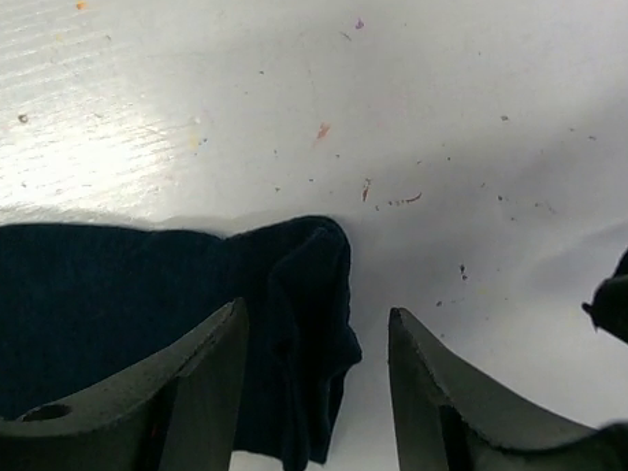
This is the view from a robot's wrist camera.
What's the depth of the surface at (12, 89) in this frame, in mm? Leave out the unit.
188

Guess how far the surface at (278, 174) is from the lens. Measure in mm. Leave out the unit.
202

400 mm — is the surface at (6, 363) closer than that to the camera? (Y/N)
Y.

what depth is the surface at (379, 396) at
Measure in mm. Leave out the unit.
214

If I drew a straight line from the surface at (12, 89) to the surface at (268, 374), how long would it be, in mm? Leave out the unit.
134

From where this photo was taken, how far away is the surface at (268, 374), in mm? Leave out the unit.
199

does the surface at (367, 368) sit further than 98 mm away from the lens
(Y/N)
Y.

